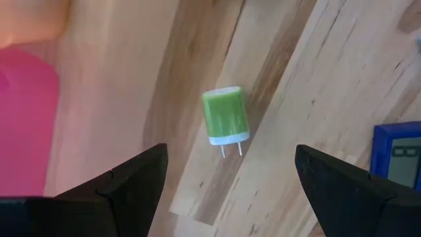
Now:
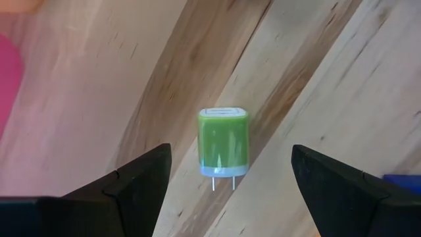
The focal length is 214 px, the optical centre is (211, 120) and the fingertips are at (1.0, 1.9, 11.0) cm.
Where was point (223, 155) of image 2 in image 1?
[226, 125]
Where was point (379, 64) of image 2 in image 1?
[354, 27]
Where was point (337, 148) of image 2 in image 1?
[328, 109]
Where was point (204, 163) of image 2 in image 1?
[212, 134]
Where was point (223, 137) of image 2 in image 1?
[224, 111]
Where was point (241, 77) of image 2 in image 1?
[234, 60]
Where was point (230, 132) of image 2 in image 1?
[229, 106]
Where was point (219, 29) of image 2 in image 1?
[209, 23]
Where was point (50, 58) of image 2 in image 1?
[77, 71]
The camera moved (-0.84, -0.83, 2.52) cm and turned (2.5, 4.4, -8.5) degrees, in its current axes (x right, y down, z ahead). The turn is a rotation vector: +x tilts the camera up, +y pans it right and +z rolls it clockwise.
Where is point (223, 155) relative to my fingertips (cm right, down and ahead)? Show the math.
In image 1: (226, 125)
Lens distortion: small
Without the rotation = (226, 125) rotated by (-2.5, -4.4, 8.5) degrees = (208, 135)
Disparity in y = 135 - 155 = -20 px
Pixels from centre = 135 - 120 = 15 px
Depth = (focal length * move down - pixels from centre * move ahead) / disparity = (214 * (-0.83) - 15 * 2.52) / (-20) = (-177.62 - 37.8) / (-20) = -215.42 / (-20) = 10.8 cm
Right of the camera = (x - centre x) * depth / focal length = (223 - 211) * 10.8 / 214 = 0.6 cm
Down from the camera = (y - centre y) * depth / focal length = (155 - 120) * 10.8 / 214 = 1.8 cm
Offset = (right, down, depth) - fingertips = (0.6, 1.8, 10.8) - (1.0, 1.9, 11.0) = (-0.4, -0.1, -0.2) cm
Between the fingers? yes
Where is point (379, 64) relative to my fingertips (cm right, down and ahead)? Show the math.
In image 1: (354, 27)
Lens distortion: small
Without the rotation = (354, 27) rotated by (-2.5, -4.4, 8.5) degrees = (340, 61)
Disparity in x = 340 - 379 = -39 px
Pixels from centre = 340 - 211 = 129 px
Depth = (focal length * move right - pixels from centre * move ahead) / disparity = (214 * (-0.84) - 129 * 2.52) / (-39) = (-179.76 - 325.08) / (-39) = -504.84 / (-39) = 12.9 cm
Right of the camera = (x - centre x) * depth / focal length = (379 - 211) * 12.9 / 214 = 10.1 cm
Down from the camera = (y - centre y) * depth / focal length = (64 - 120) * 12.9 / 214 = -3.4 cm
Offset = (right, down, depth) - fingertips = (10.1, -3.4, 12.9) - (1.0, 1.9, 11.0) = (9.1, -5.3, 1.9) cm
Between the fingers? no
